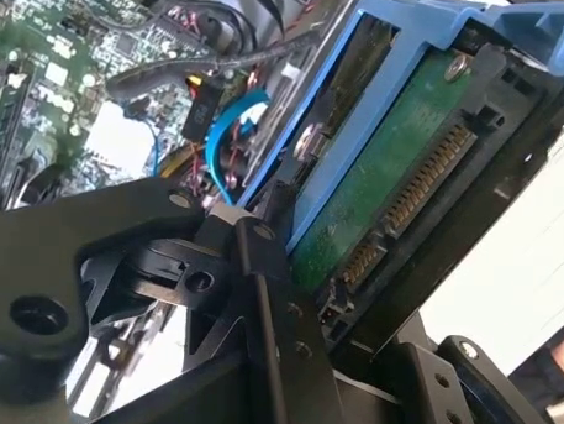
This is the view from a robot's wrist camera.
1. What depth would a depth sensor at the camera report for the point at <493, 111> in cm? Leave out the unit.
9.0
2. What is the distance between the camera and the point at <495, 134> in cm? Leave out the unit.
9.0
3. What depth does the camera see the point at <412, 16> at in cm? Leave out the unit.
12.7
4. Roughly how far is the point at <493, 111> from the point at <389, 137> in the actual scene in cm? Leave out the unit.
2.9
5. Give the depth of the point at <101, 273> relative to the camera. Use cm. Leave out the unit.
9.8
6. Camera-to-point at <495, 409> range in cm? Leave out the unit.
10.3
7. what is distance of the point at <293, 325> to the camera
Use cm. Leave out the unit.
8.8
